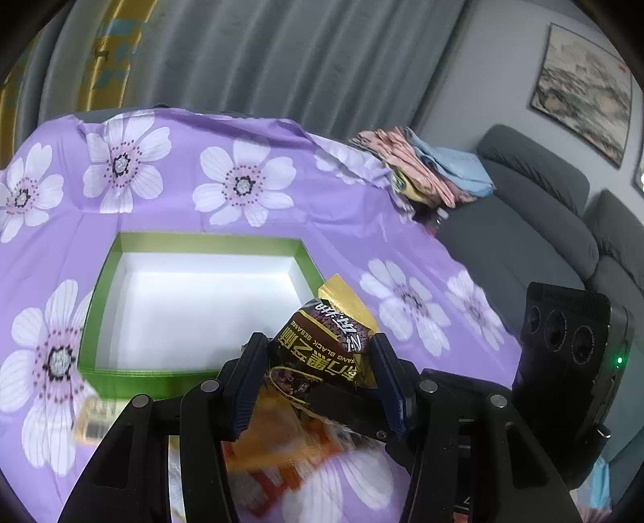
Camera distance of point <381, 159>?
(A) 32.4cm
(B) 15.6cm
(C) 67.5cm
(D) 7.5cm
(C) 67.5cm
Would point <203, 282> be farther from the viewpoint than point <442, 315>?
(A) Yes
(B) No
(B) No
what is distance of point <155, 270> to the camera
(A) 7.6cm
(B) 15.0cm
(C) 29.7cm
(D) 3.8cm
(C) 29.7cm
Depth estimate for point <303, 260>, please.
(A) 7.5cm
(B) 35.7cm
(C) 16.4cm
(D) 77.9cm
(B) 35.7cm
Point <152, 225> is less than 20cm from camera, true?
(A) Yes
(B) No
(B) No
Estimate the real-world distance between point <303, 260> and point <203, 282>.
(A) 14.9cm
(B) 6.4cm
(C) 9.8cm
(A) 14.9cm
